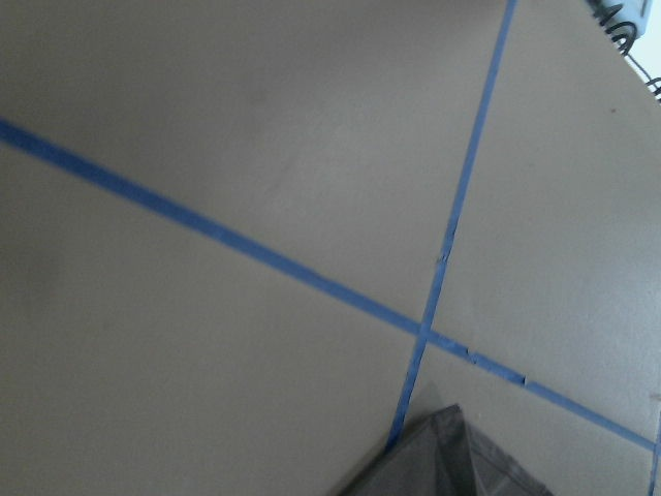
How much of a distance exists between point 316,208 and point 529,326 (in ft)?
0.707

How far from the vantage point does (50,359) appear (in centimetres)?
20.5

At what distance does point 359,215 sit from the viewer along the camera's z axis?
294mm

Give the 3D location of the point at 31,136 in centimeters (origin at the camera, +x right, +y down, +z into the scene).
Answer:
(-12.6, -4.8, 20.2)

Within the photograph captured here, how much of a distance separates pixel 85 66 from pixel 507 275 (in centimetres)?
30.8

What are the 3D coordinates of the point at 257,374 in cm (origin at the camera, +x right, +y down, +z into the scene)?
(-3.9, 6.6, 25.7)

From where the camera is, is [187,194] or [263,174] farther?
[263,174]

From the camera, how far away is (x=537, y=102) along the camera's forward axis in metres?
0.392

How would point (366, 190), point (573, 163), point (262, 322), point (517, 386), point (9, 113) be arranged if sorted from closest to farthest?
point (9, 113), point (262, 322), point (366, 190), point (517, 386), point (573, 163)

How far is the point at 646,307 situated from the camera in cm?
48.9

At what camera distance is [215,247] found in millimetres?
244

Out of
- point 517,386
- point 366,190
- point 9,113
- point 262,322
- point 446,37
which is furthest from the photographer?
point 517,386

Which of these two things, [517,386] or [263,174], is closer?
[263,174]

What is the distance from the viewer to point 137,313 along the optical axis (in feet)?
0.736

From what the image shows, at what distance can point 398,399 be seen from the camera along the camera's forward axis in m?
0.309

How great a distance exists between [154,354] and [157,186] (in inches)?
3.15

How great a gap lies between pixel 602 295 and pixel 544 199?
12.1 centimetres

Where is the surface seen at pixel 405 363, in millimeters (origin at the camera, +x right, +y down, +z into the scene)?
(48, 73, 313)

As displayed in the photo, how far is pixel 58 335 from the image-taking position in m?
0.207

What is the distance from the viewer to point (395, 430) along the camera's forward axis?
30.7 centimetres

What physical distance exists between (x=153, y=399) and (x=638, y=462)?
1.604 feet

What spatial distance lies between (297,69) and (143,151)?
101 millimetres

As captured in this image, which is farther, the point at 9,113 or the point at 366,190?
the point at 366,190
